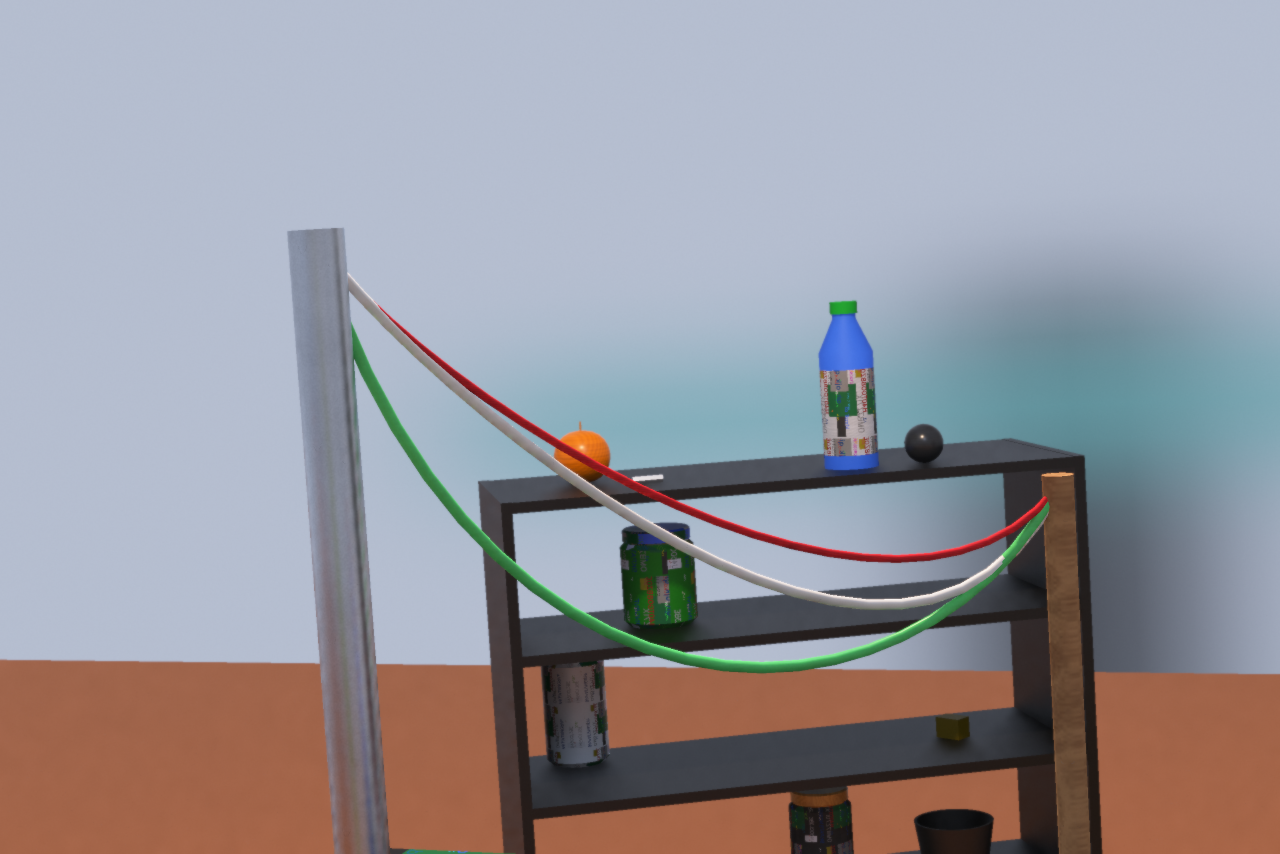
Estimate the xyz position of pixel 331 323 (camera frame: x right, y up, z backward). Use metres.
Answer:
(-0.104, 0.035, -0.726)

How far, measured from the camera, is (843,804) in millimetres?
2431

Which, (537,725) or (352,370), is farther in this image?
(537,725)

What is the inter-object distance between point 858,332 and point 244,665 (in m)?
3.83

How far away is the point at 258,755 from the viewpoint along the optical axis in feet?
15.68

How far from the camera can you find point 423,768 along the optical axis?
14.974ft

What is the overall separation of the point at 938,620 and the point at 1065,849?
11.2 cm

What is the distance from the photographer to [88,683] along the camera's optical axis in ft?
18.85

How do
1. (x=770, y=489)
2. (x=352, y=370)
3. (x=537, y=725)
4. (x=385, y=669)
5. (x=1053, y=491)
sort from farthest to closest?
(x=385, y=669)
(x=537, y=725)
(x=770, y=489)
(x=1053, y=491)
(x=352, y=370)

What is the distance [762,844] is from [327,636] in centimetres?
319.2

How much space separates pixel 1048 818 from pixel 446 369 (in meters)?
1.90

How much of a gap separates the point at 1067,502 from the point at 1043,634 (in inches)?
65.59

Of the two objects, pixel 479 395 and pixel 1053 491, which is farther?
pixel 1053 491

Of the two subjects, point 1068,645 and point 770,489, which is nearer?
point 1068,645

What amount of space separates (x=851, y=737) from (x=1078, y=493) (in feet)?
1.30

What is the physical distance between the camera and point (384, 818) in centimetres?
74.6

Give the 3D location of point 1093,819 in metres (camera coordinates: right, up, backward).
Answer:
(0.498, -0.431, -2.372)

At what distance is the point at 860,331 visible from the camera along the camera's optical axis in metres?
2.35

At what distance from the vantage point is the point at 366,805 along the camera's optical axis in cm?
74.0

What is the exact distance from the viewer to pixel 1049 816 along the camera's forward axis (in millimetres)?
2501

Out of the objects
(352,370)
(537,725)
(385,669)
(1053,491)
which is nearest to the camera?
(352,370)

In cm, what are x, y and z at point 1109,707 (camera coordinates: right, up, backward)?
(102.9, -61.5, -473.1)

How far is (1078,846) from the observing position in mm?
859
